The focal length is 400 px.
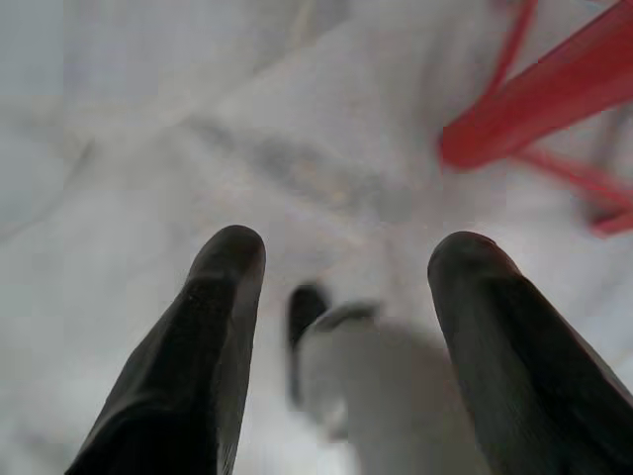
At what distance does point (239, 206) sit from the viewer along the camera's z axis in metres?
0.63

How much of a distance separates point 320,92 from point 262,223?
0.23 meters

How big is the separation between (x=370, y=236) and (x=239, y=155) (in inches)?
9.72

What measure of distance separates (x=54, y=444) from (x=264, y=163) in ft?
1.76

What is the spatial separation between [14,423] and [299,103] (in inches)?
25.93

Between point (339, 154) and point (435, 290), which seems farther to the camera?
point (339, 154)

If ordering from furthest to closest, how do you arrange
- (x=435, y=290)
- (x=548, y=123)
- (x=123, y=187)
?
(x=123, y=187), (x=548, y=123), (x=435, y=290)

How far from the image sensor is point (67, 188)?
24.25 inches

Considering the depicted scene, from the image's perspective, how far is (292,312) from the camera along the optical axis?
2.065 ft

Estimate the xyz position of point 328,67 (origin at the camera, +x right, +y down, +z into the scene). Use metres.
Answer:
(0.016, -0.281, 0.652)

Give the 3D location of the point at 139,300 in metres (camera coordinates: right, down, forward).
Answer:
(-0.280, 0.097, 0.619)

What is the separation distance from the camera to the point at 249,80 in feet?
2.10

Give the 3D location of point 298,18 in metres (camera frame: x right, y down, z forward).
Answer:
(-0.035, -0.363, 0.650)

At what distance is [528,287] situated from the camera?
8.1cm

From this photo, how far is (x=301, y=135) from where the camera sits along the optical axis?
2.116 feet

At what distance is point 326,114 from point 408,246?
0.839 feet

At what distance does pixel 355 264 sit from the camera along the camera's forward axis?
646 millimetres

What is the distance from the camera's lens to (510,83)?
0.50 m

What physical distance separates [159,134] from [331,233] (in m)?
0.32

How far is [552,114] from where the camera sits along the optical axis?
1.449ft

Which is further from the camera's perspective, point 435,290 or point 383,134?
point 383,134

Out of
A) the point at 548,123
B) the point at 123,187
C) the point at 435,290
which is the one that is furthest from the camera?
the point at 123,187
